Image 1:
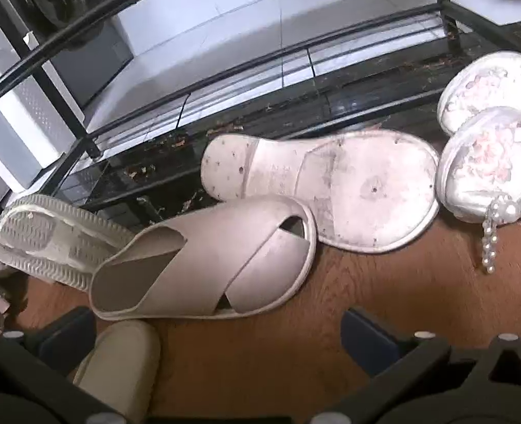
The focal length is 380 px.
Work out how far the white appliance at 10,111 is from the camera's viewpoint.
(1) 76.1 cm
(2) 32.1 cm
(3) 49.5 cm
1
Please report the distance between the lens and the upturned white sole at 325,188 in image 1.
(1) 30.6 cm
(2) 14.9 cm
1
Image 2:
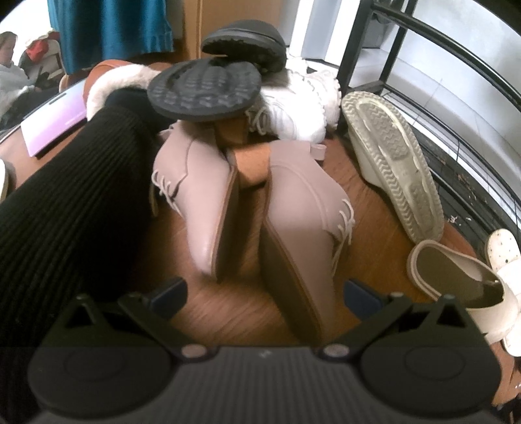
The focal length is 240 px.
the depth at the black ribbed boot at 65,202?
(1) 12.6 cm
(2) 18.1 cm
1
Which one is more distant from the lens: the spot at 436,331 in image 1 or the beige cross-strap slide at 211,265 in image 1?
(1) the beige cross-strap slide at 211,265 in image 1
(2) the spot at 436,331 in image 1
1
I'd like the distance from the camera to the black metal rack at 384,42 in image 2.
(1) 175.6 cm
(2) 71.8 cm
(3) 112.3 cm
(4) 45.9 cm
3
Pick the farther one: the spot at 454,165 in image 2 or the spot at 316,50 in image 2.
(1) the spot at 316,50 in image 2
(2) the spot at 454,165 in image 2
1
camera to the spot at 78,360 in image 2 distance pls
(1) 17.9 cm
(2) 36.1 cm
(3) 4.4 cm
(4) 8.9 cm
3
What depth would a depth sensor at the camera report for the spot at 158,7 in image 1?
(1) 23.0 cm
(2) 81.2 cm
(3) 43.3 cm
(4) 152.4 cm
4
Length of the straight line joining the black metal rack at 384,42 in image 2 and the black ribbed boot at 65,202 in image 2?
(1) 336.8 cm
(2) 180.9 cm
2
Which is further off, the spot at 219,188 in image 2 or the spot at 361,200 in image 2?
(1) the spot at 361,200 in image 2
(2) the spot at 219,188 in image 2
1
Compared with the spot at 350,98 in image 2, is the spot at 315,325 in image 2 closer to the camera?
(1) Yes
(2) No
1
